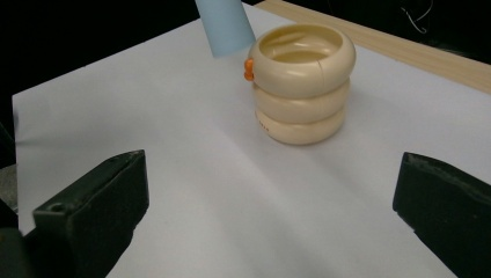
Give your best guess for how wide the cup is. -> Close to 10.1 cm.
